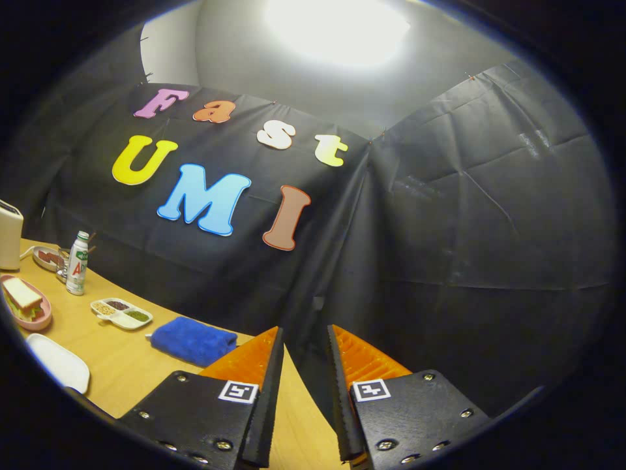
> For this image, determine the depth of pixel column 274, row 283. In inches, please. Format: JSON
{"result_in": 34.2}
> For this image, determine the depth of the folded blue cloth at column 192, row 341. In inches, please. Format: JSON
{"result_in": 13.9}
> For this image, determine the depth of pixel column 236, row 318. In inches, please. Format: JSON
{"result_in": 30.5}
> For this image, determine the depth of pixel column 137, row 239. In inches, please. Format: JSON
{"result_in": 27.1}
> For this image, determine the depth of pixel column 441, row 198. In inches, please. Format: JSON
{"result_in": 22.0}
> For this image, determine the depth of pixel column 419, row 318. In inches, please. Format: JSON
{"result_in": 17.8}
